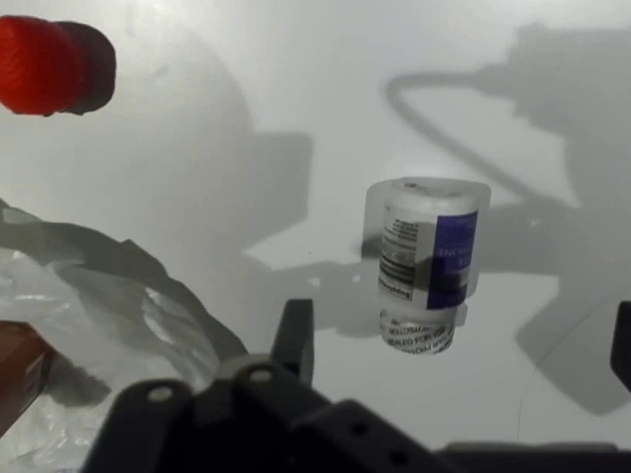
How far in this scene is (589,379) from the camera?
1.106 feet

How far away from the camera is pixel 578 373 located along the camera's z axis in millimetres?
336

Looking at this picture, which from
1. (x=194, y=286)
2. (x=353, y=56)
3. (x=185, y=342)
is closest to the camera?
(x=353, y=56)

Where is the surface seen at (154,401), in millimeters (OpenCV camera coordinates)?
(-30, 31, 107)

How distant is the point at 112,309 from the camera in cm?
28.5

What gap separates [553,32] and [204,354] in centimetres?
24.6

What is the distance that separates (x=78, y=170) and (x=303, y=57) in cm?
13.5

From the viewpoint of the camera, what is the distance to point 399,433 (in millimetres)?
90

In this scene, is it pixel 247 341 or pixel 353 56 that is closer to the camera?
pixel 353 56

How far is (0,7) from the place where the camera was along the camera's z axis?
0.287 m

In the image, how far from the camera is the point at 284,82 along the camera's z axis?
0.289 meters

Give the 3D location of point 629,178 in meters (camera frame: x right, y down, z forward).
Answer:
(0.170, -0.032, 0.293)

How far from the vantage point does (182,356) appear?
11.83 inches

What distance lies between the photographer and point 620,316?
151 mm

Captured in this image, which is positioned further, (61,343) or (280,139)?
(61,343)

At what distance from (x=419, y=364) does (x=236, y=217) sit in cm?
14.1

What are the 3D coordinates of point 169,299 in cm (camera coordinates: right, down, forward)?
(-8.0, 3.5, 31.6)

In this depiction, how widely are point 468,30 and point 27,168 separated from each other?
24.1 cm

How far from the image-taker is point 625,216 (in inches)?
11.81

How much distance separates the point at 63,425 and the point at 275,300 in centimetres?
13.8

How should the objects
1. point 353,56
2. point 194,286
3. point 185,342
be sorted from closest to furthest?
point 353,56
point 185,342
point 194,286

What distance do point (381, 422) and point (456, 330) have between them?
0.818 ft
